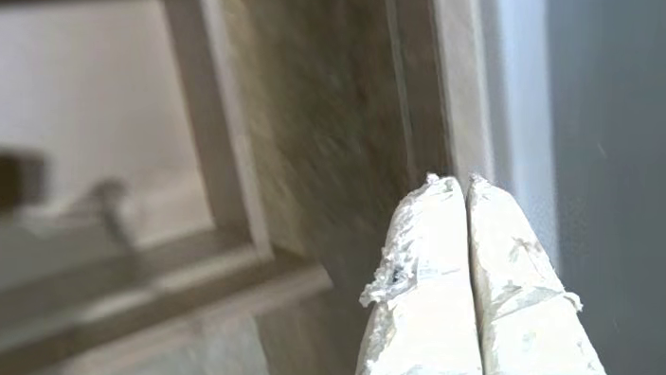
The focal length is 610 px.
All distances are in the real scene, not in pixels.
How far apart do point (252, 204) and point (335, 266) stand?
0.158m

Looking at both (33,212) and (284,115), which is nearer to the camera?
(33,212)

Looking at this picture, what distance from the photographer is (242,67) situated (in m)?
0.839

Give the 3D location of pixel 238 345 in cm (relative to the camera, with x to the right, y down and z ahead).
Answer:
(-16.7, 28.3, 110.2)

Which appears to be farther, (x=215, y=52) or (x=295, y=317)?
(x=295, y=317)

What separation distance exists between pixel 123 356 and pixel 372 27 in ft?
1.234

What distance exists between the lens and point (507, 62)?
52.7 centimetres

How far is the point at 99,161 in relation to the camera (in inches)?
27.75

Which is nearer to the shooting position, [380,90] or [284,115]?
[380,90]

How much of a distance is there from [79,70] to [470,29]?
41.7 centimetres

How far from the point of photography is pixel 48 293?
64.5 centimetres

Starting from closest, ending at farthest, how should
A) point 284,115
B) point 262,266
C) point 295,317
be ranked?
point 262,266
point 284,115
point 295,317

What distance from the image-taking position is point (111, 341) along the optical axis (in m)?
0.552

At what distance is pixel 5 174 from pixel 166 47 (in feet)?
0.718

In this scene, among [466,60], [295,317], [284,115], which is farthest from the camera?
[295,317]

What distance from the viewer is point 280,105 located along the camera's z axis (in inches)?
32.01

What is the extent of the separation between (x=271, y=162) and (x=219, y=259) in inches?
9.29

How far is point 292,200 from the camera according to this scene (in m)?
0.850

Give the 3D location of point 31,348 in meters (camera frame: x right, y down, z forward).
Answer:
(-0.262, 0.143, 0.560)

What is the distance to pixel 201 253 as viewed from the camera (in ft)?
2.261

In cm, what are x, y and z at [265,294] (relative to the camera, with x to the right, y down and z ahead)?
(-6.5, 10.6, 60.7)

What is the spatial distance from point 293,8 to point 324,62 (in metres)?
0.078

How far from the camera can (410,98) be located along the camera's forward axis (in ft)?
1.875
